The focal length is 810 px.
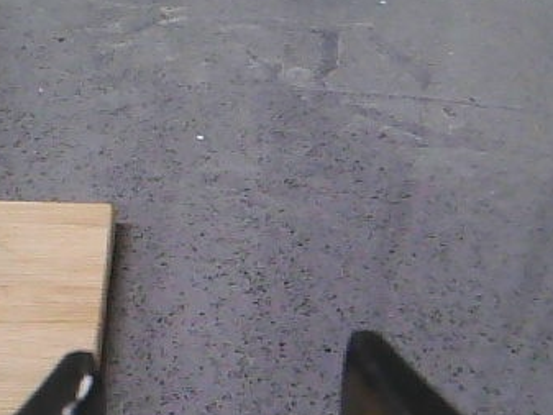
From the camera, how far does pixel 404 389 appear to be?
0.310 ft

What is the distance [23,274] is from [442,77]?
345 millimetres

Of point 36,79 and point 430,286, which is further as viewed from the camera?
point 36,79

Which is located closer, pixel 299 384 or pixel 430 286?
pixel 299 384

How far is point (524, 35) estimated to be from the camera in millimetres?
654

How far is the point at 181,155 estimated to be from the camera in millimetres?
478

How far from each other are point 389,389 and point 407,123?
1.468 ft

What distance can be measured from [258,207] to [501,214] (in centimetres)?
13.5

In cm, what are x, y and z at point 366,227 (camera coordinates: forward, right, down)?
(43.9, 4.8, 1.0)

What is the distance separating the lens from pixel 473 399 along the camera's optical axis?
0.352 meters

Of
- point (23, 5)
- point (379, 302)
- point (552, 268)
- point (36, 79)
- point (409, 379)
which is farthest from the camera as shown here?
point (23, 5)

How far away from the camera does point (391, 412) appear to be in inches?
3.65

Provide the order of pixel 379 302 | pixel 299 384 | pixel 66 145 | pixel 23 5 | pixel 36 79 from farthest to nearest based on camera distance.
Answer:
pixel 23 5 → pixel 36 79 → pixel 66 145 → pixel 379 302 → pixel 299 384

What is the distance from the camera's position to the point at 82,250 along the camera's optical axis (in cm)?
37.7

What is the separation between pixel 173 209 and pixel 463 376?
0.171 m

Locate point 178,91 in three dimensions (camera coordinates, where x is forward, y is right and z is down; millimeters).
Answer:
(541, -67, -79)

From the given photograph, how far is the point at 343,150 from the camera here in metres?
0.499

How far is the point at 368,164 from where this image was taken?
488 mm

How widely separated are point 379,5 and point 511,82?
0.147 m

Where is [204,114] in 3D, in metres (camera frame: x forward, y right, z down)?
(0.519, -0.047, -0.061)

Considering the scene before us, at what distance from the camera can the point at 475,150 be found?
51.1cm

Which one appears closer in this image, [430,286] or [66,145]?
[430,286]

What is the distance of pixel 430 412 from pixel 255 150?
0.406 m
